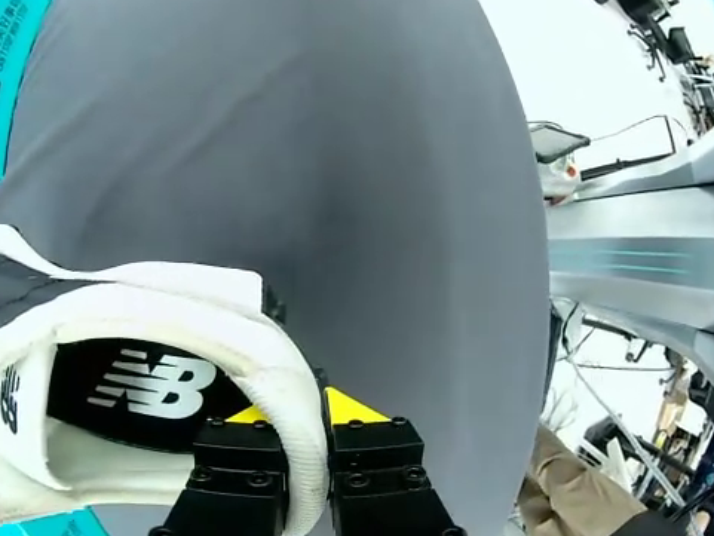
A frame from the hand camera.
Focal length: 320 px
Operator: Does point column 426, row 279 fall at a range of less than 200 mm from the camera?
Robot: No
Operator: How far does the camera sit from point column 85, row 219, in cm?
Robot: Looks like 22 cm.
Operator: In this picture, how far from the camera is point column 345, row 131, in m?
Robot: Roughly 0.27 m from the viewpoint.
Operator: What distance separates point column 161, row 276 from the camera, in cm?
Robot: Close to 11 cm.
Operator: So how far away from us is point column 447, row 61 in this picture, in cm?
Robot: 29 cm from the camera.
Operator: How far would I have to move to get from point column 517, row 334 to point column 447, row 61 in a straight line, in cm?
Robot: Looks like 31 cm.
